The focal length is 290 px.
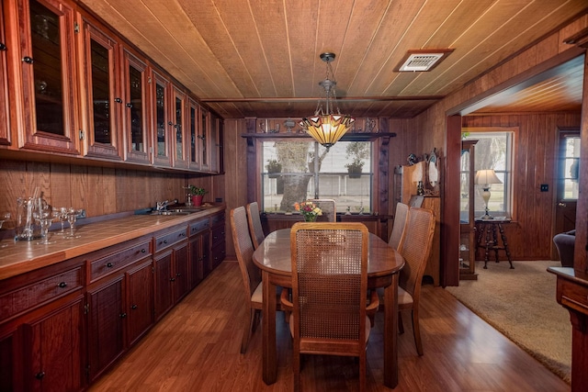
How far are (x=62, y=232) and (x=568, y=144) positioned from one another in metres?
6.63

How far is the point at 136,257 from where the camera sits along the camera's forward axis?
220cm

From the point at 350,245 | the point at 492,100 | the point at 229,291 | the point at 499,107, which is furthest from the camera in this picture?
the point at 499,107

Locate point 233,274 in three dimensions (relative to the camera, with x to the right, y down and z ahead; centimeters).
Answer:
(-87, 112, 412)

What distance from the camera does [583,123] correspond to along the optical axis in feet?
5.21

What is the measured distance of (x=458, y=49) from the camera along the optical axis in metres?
2.37

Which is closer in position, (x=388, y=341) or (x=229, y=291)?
(x=388, y=341)

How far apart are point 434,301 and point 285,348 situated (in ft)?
6.03

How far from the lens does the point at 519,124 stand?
4.57 metres

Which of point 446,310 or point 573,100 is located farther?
point 573,100

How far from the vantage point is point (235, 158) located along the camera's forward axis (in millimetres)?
4926

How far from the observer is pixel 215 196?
494cm

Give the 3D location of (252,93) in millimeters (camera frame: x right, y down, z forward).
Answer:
(-513, -1263, 3520)

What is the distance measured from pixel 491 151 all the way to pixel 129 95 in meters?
5.23

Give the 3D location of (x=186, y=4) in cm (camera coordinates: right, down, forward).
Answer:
(-67, -121, 180)

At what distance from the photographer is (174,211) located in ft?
11.7

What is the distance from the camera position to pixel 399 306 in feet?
6.77

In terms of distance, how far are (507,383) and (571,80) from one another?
3.21 metres

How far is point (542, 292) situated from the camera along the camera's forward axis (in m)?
3.35

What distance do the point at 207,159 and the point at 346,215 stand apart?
2384 millimetres

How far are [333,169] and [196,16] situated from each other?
341cm

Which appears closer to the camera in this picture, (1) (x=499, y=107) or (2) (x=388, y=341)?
(2) (x=388, y=341)

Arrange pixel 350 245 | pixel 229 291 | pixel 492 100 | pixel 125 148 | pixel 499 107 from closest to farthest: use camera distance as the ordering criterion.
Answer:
pixel 350 245, pixel 125 148, pixel 492 100, pixel 229 291, pixel 499 107
